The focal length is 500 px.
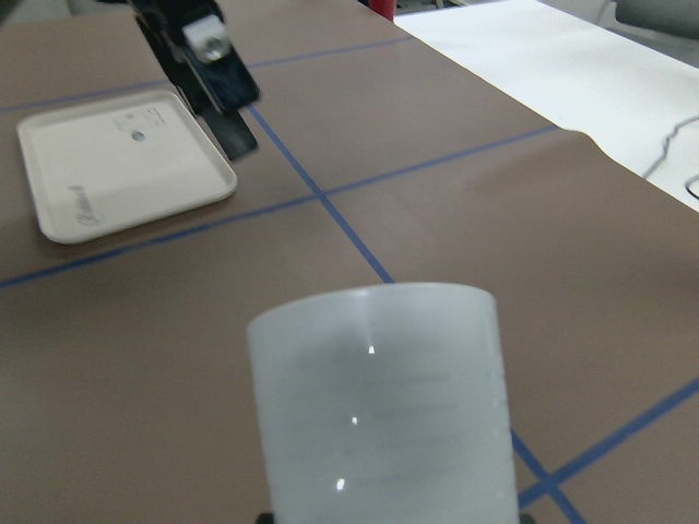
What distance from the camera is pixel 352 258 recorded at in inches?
21.34

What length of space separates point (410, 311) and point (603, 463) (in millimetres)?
365

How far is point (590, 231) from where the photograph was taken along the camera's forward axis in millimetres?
584

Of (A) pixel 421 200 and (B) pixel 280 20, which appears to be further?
(B) pixel 280 20

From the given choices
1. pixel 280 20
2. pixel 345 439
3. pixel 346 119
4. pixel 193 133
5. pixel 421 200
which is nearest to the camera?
pixel 345 439

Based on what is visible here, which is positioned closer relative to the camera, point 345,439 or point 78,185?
point 345,439

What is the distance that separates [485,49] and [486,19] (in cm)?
22.7

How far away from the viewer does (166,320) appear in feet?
1.557

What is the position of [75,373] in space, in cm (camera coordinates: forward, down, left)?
(43.0, 9.7, 23.4)

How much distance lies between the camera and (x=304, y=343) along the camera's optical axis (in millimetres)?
103

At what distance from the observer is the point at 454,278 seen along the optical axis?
1.721ft

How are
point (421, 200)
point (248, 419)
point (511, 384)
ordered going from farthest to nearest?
point (421, 200) → point (511, 384) → point (248, 419)

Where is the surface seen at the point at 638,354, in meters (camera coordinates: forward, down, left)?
(0.460, 0.086, -0.263)

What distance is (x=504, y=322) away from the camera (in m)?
0.484

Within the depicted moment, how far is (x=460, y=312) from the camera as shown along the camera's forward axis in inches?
4.29

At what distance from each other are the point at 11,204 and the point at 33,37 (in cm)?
55.4

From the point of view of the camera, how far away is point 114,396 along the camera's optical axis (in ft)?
1.360

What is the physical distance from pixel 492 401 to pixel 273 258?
0.447 meters

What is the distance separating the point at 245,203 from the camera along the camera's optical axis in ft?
1.989

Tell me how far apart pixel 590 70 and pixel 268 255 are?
993 mm

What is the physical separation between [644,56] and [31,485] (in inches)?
57.40

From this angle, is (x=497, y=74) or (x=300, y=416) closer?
(x=300, y=416)

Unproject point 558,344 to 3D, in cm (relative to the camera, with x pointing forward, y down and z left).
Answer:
(46.6, 7.8, -19.2)
